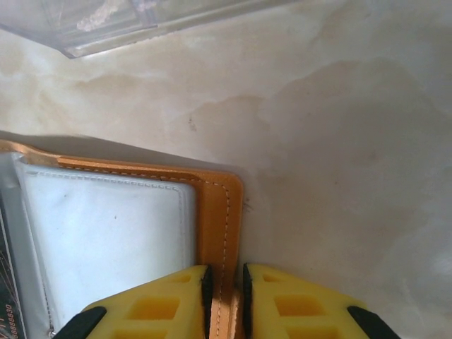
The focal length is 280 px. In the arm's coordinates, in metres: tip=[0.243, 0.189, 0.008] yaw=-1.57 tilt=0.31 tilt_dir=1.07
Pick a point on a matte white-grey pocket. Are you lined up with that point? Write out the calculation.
Matte white-grey pocket: at (113, 227)
Spot straight below the gripper: (228, 277)
Error right in the picture ≈ -0.038 m
Error up in the picture ≈ 0.016 m
Picture right, in the arm's axes = (cos(yaw), sin(yaw)) = (cos(-1.57), sin(-1.57)) = (0.001, -1.000)
Picture up, in the arm's axes = (-sin(yaw), cos(yaw)) = (1.000, 0.001)
Move = error right * picture right + error up * picture up = -0.038 * (0.001, -1.000) + 0.016 * (1.000, 0.001) = (0.016, 0.038) m
Goal = tip + move = (0.243, 0.189) + (0.016, 0.038) = (0.259, 0.227) m
Distance to move = sqrt(0.016^2 + 0.038^2) = 0.041 m
Lined up (within 0.02 m)? 0.041 >= 0.02, so no
